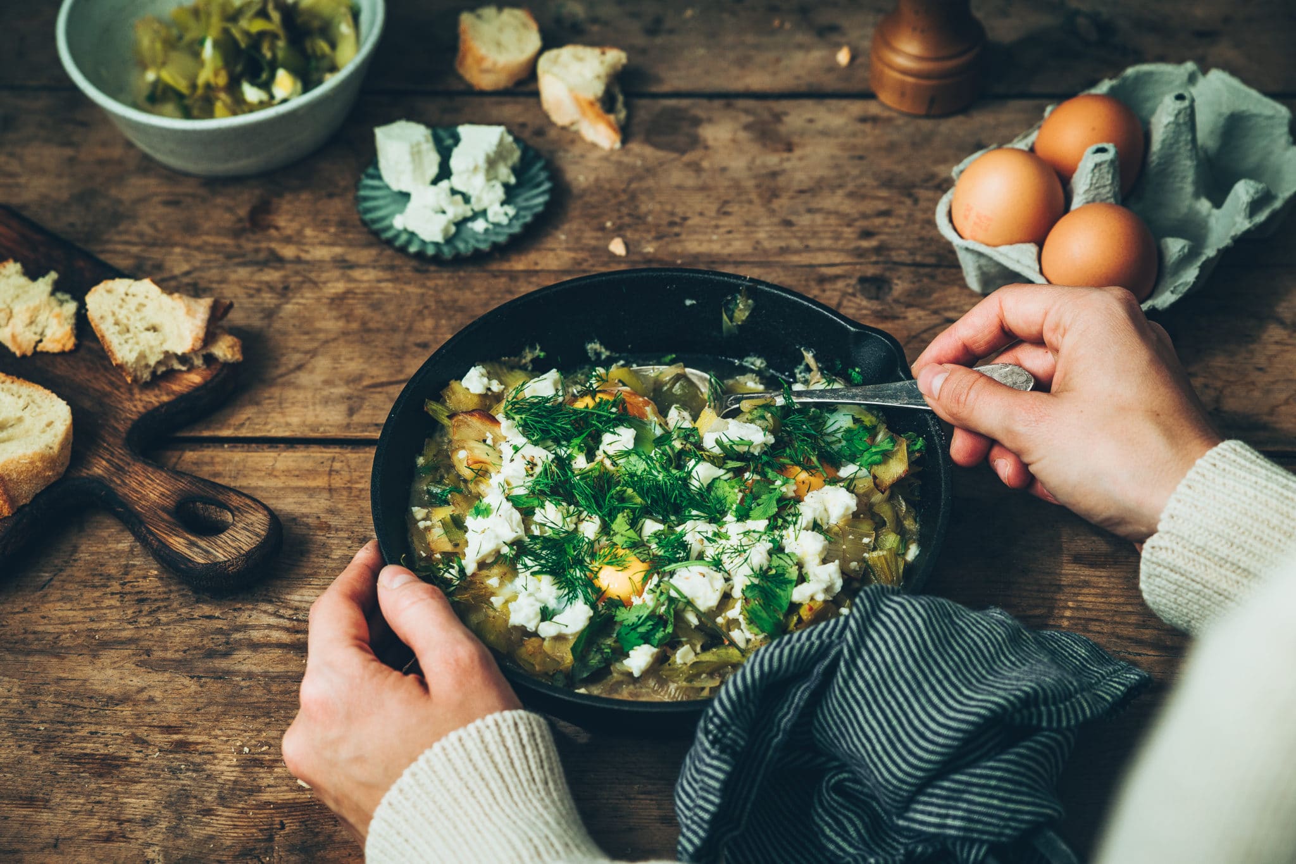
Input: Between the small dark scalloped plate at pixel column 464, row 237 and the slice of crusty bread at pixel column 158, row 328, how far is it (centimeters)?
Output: about 14.1 cm
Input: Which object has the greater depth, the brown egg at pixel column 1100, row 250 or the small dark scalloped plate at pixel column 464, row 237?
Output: the small dark scalloped plate
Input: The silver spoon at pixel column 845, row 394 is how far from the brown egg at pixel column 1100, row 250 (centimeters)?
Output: about 12.3 cm
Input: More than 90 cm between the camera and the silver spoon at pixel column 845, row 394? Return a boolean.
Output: false
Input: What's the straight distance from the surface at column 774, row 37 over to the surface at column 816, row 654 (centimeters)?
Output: about 38.9 cm
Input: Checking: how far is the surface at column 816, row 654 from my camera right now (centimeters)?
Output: about 39.3 cm
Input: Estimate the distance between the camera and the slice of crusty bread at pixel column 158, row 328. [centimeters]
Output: about 52.6 cm
